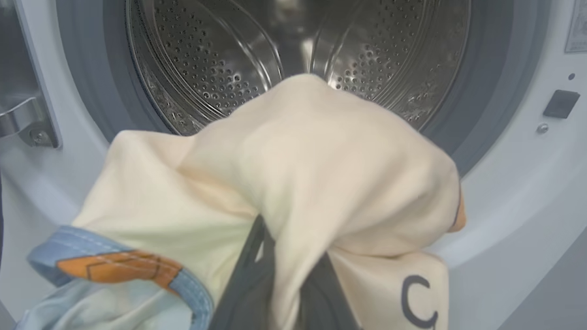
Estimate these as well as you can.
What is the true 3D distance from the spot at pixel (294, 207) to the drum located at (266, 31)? Around 49.3 cm
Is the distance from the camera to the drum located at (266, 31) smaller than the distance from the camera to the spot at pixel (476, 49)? No
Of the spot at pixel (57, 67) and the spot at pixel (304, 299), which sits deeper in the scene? The spot at pixel (57, 67)
